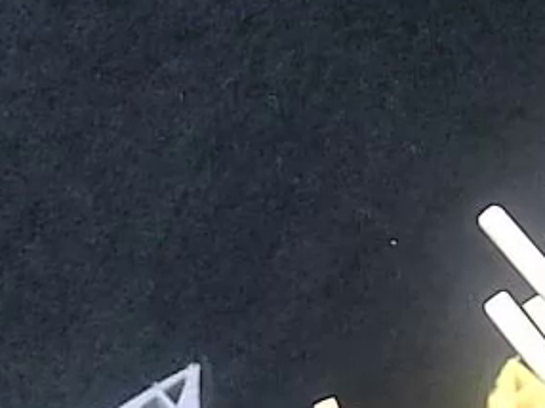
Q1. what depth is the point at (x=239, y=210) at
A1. 19.1 centimeters

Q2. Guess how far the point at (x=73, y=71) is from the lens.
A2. 20.3 centimeters

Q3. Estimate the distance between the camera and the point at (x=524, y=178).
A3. 19.9 centimeters

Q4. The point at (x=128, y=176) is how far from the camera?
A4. 19.3 centimeters

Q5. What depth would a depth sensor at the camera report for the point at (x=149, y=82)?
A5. 20.3 centimeters

